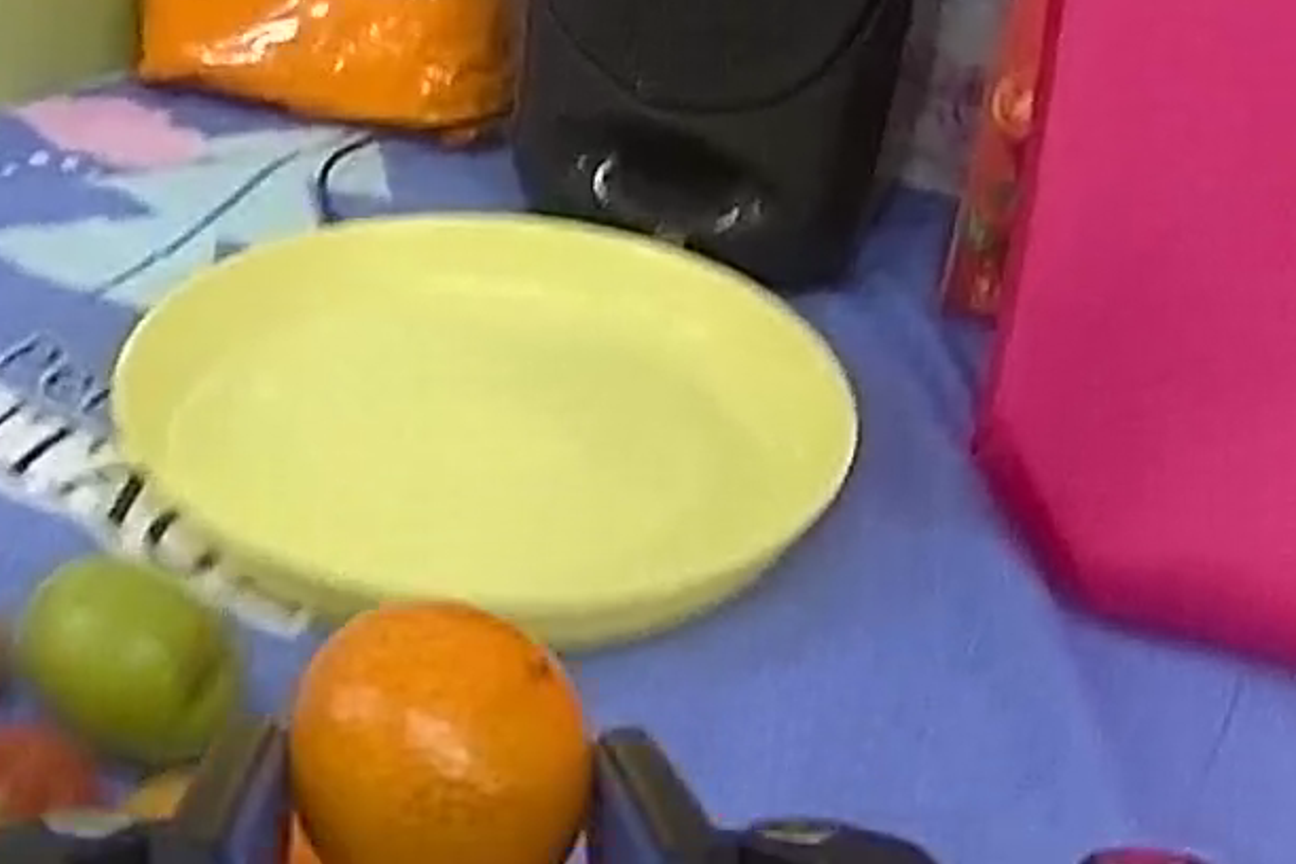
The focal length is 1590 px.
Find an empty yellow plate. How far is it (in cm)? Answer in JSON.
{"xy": [488, 414], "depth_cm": 41.9}
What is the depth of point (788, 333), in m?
0.425
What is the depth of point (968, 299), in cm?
48.5
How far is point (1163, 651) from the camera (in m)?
0.344
